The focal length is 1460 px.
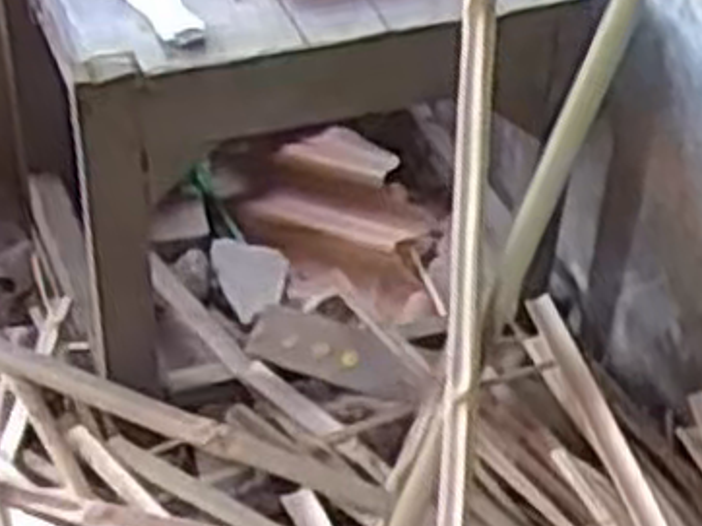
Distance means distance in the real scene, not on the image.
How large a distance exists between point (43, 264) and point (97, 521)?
1.130ft

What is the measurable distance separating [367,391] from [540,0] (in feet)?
1.262

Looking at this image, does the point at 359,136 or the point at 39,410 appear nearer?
the point at 39,410

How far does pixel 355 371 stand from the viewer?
130.7 centimetres

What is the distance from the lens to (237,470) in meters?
1.196

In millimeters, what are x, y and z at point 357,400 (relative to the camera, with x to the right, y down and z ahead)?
(6, 119, 1276)

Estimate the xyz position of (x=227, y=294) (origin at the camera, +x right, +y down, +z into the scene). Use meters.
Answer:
(-0.122, 0.030, 1.457)

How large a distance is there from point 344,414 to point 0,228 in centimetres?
42.3

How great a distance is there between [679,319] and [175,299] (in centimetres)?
46.3

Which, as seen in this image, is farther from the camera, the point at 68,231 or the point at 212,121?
the point at 68,231

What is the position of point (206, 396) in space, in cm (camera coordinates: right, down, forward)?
(-12.7, 11.7, 129.8)

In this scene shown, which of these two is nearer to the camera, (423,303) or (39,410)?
(39,410)

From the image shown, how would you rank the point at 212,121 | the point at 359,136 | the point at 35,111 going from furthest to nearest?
the point at 359,136
the point at 35,111
the point at 212,121

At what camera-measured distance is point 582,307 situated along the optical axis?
1.383m

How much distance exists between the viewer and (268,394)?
1.277 metres

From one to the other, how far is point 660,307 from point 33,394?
1.779 feet

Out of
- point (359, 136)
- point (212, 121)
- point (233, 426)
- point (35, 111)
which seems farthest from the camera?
point (359, 136)

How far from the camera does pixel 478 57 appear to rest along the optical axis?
0.985 meters

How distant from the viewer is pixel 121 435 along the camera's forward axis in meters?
1.220

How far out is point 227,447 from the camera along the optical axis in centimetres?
119.8

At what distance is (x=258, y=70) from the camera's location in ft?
3.462

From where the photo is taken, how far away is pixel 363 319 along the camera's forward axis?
1.350 meters

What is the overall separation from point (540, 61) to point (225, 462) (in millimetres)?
411
